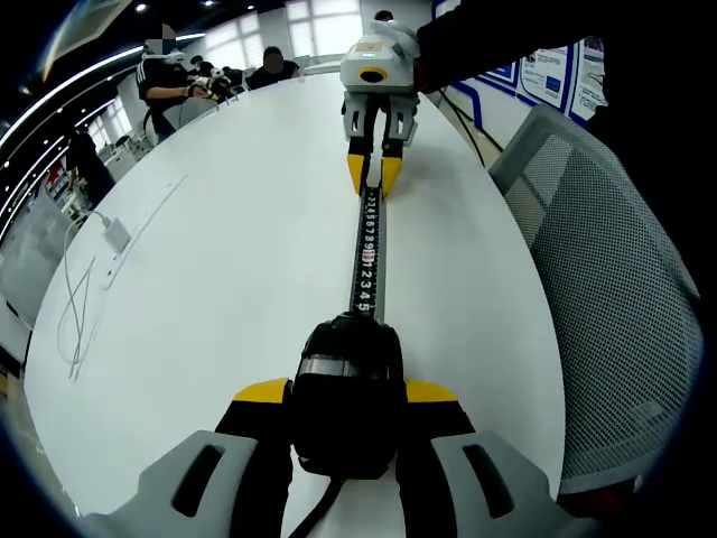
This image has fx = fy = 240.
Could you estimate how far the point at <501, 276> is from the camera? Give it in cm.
20.0 cm.
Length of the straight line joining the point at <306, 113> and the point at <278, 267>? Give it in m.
0.531 m.
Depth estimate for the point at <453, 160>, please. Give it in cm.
33.1 cm.
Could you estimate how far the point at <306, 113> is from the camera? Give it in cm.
53.3 cm.
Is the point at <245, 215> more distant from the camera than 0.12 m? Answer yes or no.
Yes.
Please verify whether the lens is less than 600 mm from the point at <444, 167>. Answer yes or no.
Yes.
